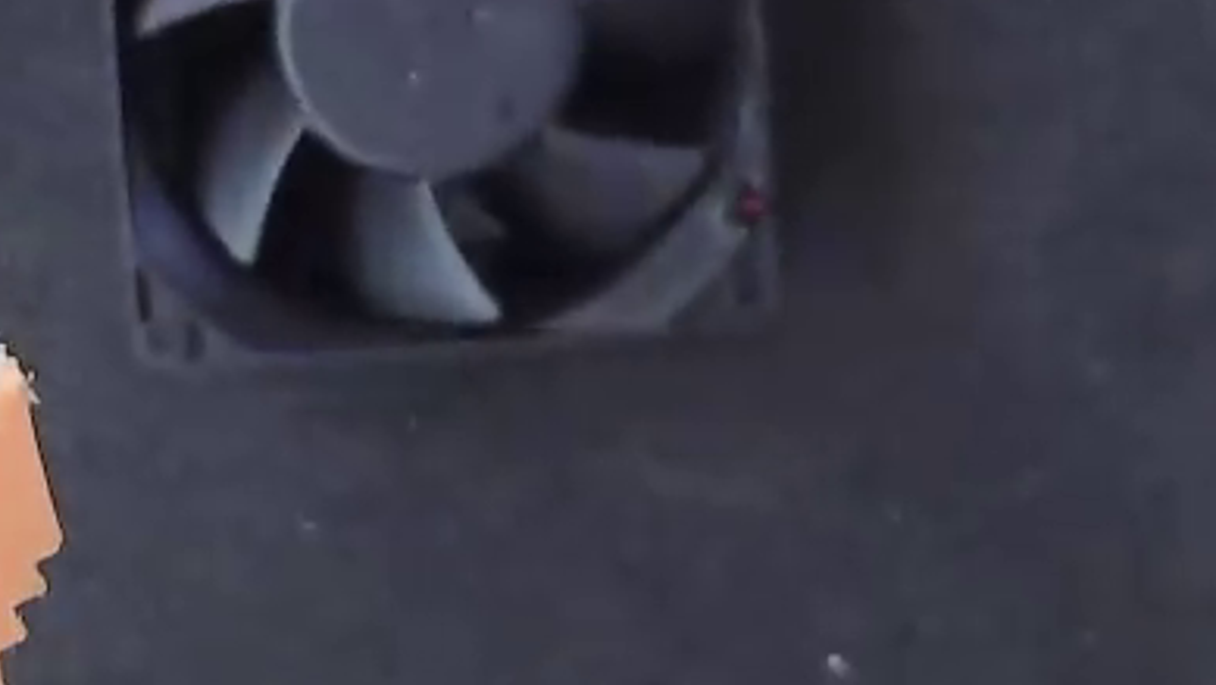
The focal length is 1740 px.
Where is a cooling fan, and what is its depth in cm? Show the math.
Pixel: (445, 79)
Endpoints: (120, 62), (756, 7)
Size in pixels = √((756 - 120)² + (62 - 7)²) = 638 px
Actual size ≈ 9.2 cm
Depth = focal length × actual size / size in pixels = 1740 × 9.2 / 638 = 25.1 cm
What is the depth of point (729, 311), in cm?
24.2
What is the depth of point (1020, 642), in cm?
28.4
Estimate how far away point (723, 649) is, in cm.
27.9
